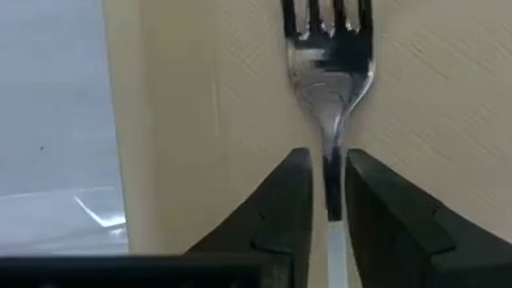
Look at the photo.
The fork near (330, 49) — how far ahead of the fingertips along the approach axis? 44 millimetres more.
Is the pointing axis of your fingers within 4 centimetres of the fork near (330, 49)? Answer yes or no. Yes
